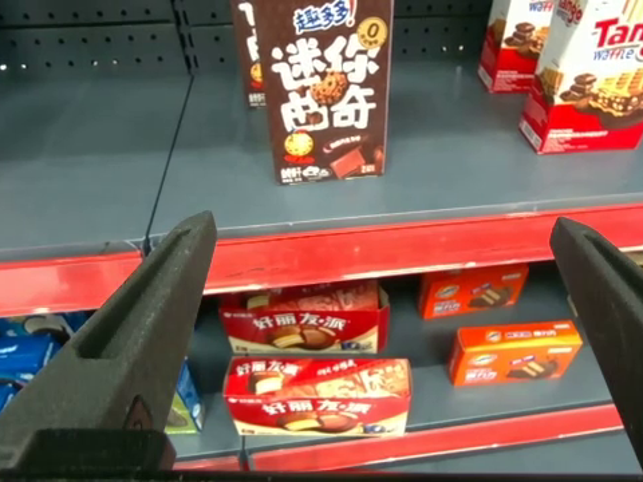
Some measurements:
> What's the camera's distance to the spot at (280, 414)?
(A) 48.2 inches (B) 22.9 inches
B
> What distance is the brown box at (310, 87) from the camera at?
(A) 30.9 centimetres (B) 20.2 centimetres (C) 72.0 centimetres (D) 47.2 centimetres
A
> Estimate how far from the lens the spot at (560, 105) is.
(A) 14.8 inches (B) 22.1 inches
A
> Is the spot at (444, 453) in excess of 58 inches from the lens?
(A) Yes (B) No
B
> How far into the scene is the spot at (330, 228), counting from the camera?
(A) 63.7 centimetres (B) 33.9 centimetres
B
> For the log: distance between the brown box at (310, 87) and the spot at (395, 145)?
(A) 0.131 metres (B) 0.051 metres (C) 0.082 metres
A
